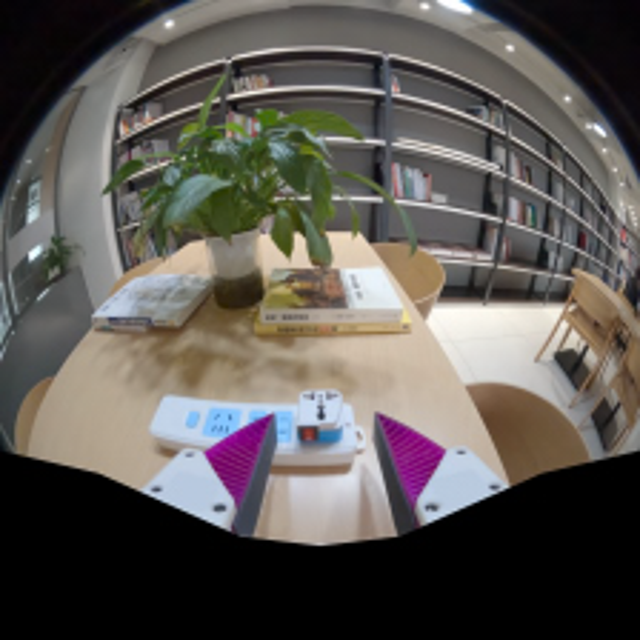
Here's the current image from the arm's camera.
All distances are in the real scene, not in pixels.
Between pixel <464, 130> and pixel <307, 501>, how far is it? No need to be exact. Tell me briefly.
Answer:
Pixel <307, 501> and pixel <464, 130> sit about 248 cm from each other.
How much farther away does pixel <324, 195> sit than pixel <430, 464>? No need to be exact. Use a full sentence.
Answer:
Relative to the camera, pixel <324, 195> is deeper than pixel <430, 464> by 14 cm.
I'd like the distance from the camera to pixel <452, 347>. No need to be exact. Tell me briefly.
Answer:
The distance from the camera to pixel <452, 347> is 148 cm.
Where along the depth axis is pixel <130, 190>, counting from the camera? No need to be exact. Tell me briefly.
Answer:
The range from the camera to pixel <130, 190> is 148 cm.
